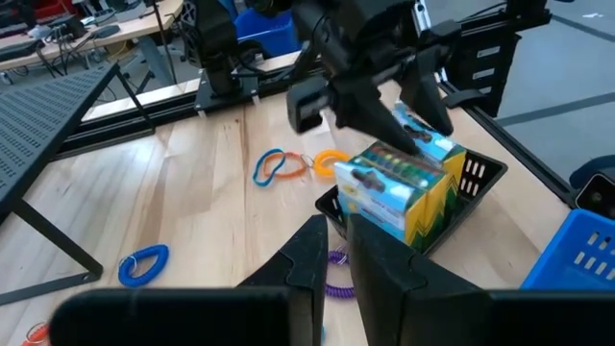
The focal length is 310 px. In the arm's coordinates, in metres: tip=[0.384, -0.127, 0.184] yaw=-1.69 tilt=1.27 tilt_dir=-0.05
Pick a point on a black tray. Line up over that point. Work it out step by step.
Black tray: pixel (478, 175)
Going straight down, the gripper lands: below the picture
Gap right in the picture: about 0.131 m
Gap up in the picture: about 0.173 m
Picture right, in the arm's axes = (cos(yaw), sin(yaw)) = (cos(-1.69), sin(-1.69)) = (-0.119, -0.993)
Picture up, in the arm's axes = (-sin(yaw), cos(yaw)) = (0.993, -0.119)
Move = gap right * picture right + gap up * picture up = 0.131 * (-0.119, -0.993) + 0.173 * (0.993, -0.119) = (0.156, -0.151) m
New position = tip + move = (0.384, -0.127) + (0.156, -0.151) = (0.540, -0.278) m
Distance to move = sqrt(0.156^2 + (-0.151)^2) = 0.217 m
Lined up already (within 0.02 m)? 0.217 >= 0.02, so no
